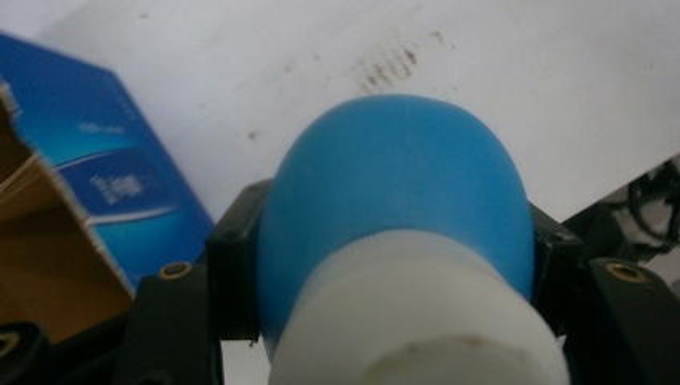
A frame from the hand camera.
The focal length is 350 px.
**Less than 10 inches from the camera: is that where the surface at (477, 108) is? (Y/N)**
N

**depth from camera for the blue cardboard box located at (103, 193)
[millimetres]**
234 millimetres

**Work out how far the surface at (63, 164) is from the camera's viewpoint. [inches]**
8.5 inches

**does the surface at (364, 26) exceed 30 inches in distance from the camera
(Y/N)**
N

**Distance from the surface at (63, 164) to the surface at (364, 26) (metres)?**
0.279 metres

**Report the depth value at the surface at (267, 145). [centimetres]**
36.1 centimetres

